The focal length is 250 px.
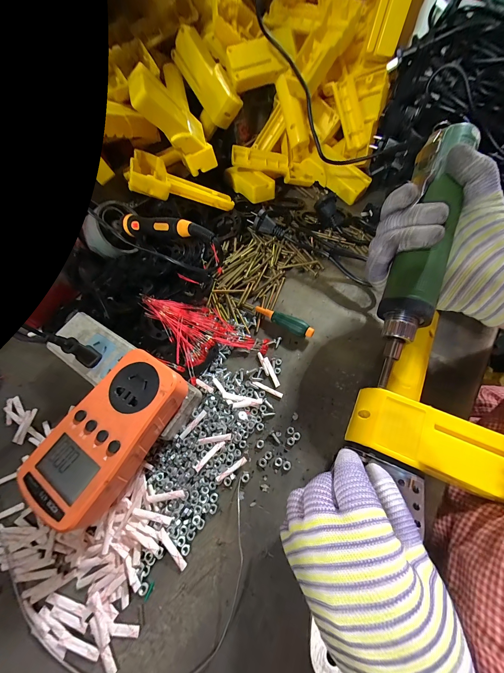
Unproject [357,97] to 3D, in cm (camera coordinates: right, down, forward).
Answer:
(16.2, -36.5, 37.7)

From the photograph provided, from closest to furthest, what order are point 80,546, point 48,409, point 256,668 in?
1. point 256,668
2. point 80,546
3. point 48,409

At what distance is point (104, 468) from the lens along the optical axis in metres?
0.177

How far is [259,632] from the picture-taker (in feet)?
0.573

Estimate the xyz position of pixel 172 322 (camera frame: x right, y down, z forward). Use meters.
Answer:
(-0.091, -0.015, 0.281)

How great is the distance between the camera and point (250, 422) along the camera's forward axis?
24.3 centimetres

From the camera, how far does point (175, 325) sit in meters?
0.280

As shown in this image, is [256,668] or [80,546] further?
[80,546]

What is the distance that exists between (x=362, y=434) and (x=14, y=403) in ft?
1.161

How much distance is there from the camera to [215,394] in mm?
253

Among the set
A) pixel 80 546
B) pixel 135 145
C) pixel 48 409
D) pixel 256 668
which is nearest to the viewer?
pixel 256 668

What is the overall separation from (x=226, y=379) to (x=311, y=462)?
0.115 meters

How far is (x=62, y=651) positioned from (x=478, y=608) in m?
0.270

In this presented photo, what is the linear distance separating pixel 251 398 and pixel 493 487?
189 mm

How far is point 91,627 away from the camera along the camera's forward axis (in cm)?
17.6

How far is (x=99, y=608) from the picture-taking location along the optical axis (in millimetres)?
181

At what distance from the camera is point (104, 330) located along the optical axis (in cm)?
27.2

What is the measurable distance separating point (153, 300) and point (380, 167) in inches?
15.89

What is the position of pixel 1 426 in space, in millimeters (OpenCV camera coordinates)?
(-261, 94, 257)

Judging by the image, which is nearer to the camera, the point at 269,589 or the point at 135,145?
the point at 269,589

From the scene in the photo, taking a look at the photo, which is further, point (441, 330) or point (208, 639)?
point (441, 330)

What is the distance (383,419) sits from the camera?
193 mm

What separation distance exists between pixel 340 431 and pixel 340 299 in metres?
0.162
